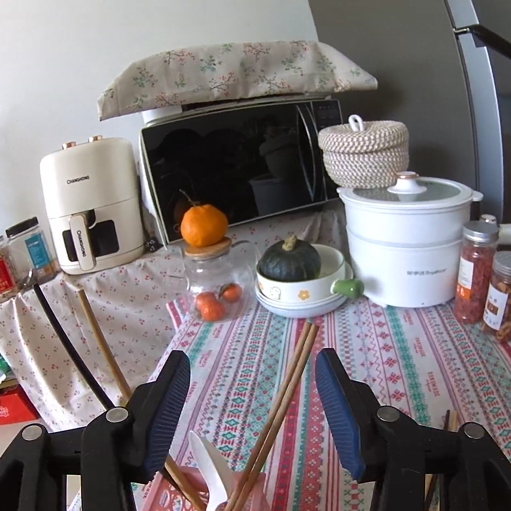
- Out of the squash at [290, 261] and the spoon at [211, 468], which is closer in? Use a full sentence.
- In this photo, of the squash at [290, 261] and the spoon at [211, 468], the one closer to the camera is the spoon.
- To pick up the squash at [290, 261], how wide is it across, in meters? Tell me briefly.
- In reality, the squash at [290, 261] is 0.100m wide.
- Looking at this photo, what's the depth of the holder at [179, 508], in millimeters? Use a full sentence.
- Along the camera's viewing axis, the holder at [179, 508] is 174mm out.
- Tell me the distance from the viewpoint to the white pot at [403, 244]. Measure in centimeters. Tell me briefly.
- The depth of the white pot at [403, 244] is 40.0cm.
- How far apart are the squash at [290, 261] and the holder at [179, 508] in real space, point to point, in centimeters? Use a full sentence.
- The real-world distance between the squash at [290, 261] and the holder at [179, 508] is approximately 38.3cm.
